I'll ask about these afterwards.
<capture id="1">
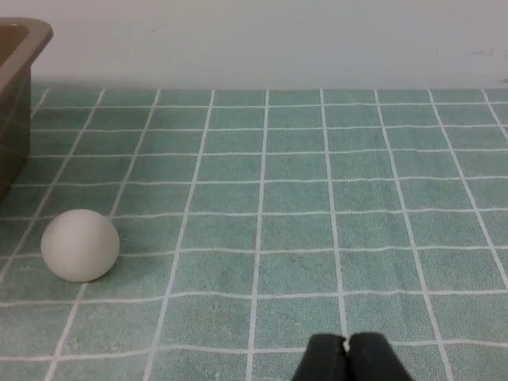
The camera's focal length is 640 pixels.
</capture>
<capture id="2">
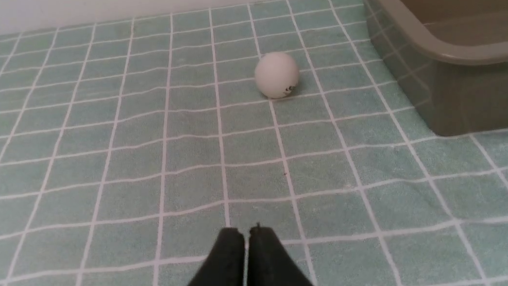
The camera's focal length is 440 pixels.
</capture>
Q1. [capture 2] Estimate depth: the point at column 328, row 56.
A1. 17.8 inches.

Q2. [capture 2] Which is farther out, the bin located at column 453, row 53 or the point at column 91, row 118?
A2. The point at column 91, row 118.

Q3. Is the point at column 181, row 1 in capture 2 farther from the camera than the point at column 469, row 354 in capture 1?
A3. Yes.

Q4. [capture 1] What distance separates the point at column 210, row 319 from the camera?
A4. 13.5 inches.

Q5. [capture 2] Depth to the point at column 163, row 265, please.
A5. 10.9 inches.

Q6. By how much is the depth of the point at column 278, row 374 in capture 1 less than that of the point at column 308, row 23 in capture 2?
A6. 7.9 inches.

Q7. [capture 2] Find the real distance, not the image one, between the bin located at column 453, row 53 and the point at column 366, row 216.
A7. 4.5 inches.

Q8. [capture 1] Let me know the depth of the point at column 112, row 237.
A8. 14.5 inches.

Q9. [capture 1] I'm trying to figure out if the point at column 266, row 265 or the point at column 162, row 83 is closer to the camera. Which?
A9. The point at column 266, row 265.

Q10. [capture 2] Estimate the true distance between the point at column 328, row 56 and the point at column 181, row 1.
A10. 8.7 inches.

